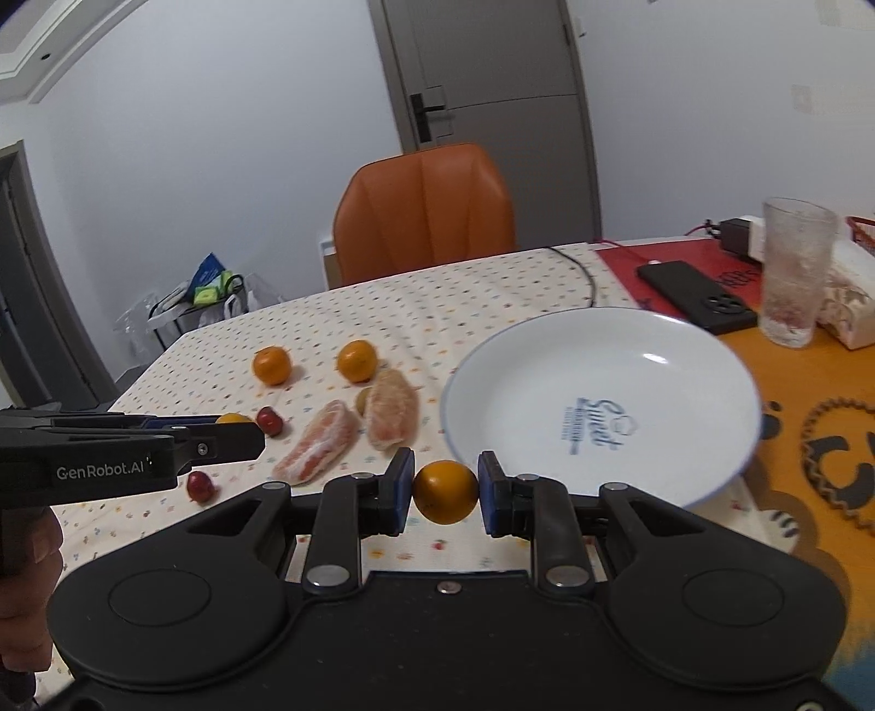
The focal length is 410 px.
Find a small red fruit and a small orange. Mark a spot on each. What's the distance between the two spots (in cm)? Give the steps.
Small red fruit: pixel (198, 484), depth ~ 26.8 cm
Small orange: pixel (272, 363), depth ~ 39.3 cm
Gap in the image plane ~ 9.6 cm
Depth gap = 39.3 - 26.8 = 12.5 cm
Distance = sqrt(gap in the image plane**2 + depth gap**2) = sqrt(9.6**2 + 12.5**2) = 15.8 cm
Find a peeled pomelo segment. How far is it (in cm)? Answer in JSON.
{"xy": [329, 433], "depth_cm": 29.4}
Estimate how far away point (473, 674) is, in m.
0.038
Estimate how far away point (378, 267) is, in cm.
107.8
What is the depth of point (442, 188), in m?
1.005
